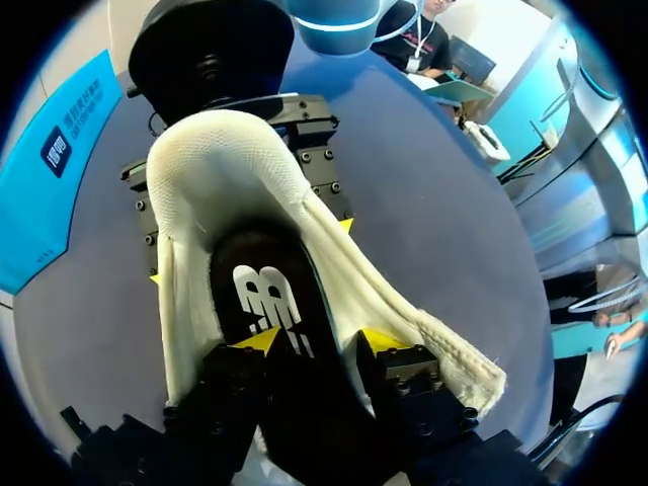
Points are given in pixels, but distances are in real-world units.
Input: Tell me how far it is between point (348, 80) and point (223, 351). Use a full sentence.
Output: The segment joining point (348, 80) and point (223, 351) has a length of 399 mm.
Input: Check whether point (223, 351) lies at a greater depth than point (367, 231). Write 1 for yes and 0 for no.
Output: 0
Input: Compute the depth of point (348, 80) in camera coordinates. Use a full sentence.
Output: Along the camera's viewing axis, point (348, 80) is 282 mm out.
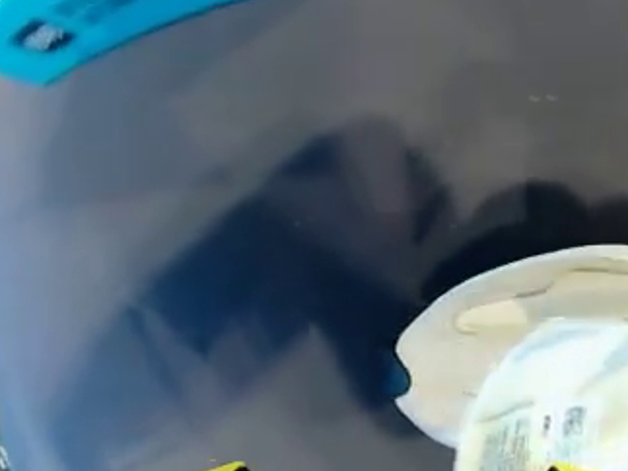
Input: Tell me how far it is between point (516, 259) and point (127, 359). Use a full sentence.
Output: The segment joining point (516, 259) and point (127, 359) has a length of 302 mm.
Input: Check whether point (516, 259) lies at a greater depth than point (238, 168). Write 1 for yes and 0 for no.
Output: 0
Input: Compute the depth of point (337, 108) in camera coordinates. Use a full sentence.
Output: Along the camera's viewing axis, point (337, 108) is 239 mm out.
